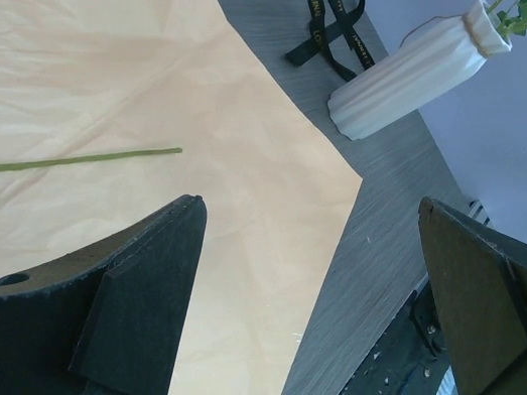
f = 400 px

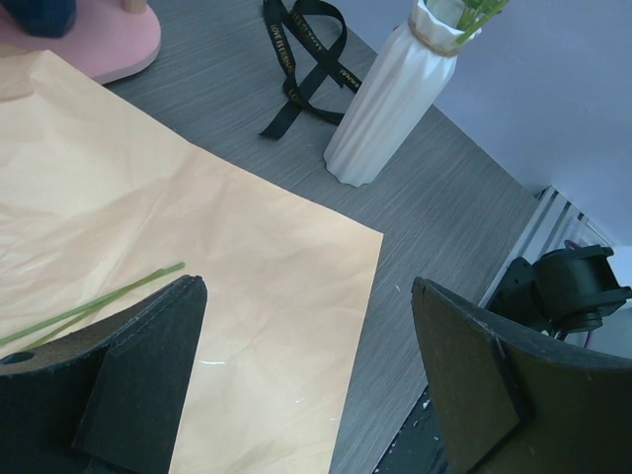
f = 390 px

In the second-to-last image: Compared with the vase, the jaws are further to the left in the image.
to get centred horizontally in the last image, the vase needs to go left.
